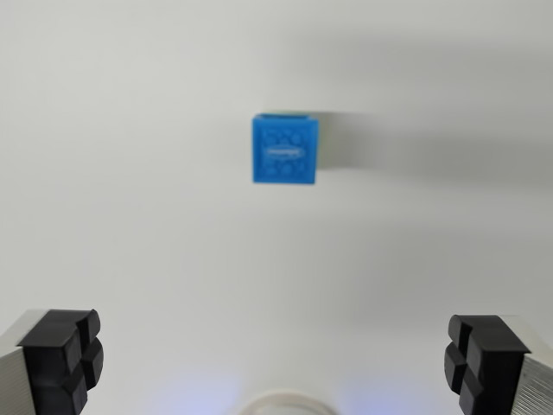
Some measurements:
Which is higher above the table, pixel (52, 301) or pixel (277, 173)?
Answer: Pixel (277, 173) is higher.
